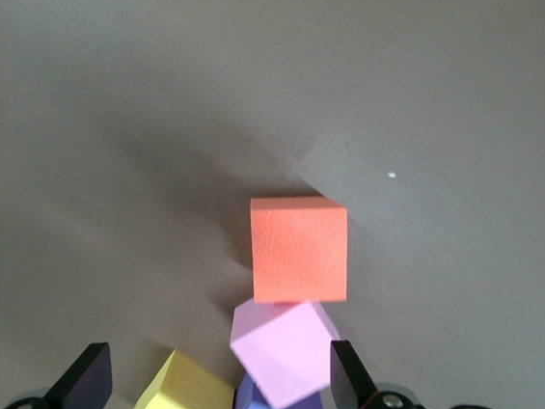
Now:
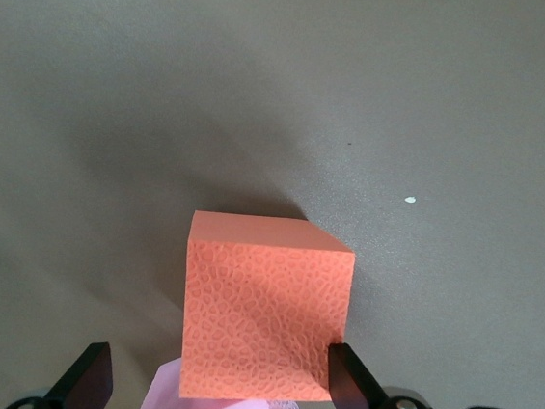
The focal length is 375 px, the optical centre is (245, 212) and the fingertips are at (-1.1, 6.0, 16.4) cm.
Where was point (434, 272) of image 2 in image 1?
[414, 221]
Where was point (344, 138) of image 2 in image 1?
[343, 139]
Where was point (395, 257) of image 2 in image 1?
[386, 214]
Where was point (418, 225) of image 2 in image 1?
[400, 191]
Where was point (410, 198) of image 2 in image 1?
[391, 174]
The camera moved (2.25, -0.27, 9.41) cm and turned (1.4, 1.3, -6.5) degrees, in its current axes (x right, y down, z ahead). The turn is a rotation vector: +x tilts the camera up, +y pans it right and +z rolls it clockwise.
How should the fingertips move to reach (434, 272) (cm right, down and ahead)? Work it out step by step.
In image 1: (414, 221)
Lens distortion: small
Without the rotation = (414, 221) rotated by (-1.4, -1.3, 6.5) degrees = (402, 248)
Parallax in x = 402 - 434 = -32 px
Pixels from centre = 402 - 245 = 157 px
Depth = (focal length · move right - pixels from centre · move ahead) / parallax = (375 · 2.25 - 157 · 9.41) / (-32) = (843.75 - 1477.37) / (-32) = -633.62 / (-32) = 19.8 cm
Right of the camera = (x - centre x) · depth / focal length = (434 - 245) · 19.8 / 375 = 10.0 cm
Down from the camera = (y - centre y) · depth / focal length = (272 - 212) · 19.8 / 375 = 3.2 cm
From the fingertips = (right, down, depth) - fingertips = (10.0, 3.2, 19.8) - (-1.1, 6.0, 16.4) = (11.1, -2.8, 3.4) cm
If I closed now, would that point be between the fingertips? no
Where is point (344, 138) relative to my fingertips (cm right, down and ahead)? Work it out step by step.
In image 1: (343, 139)
Lens distortion: small
Without the rotation = (343, 139) rotated by (-1.4, -1.3, 6.5) degrees = (341, 160)
Parallax in y = 160 - 138 = 22 px
Pixels from centre = 160 - 212 = -52 px
Depth = (focal length · move down - pixels from centre · move ahead) / parallax = (375 · (-0.27) - (-52) · 9.41) / 22 = (-101.25 - (-489.32)) / 22 = 388.07 / 22 = 17.6 cm
Right of the camera = (x - centre x) · depth / focal length = (344 - 245) · 17.6 / 375 = 4.6 cm
Down from the camera = (y - centre y) · depth / focal length = (138 - 212) · 17.6 / 375 = -3.5 cm
From the fingertips = (right, down, depth) - fingertips = (4.6, -3.5, 17.6) - (-1.1, 6.0, 16.4) = (5.7, -9.5, 1.2) cm
If I closed now, would that point be between the fingertips? no
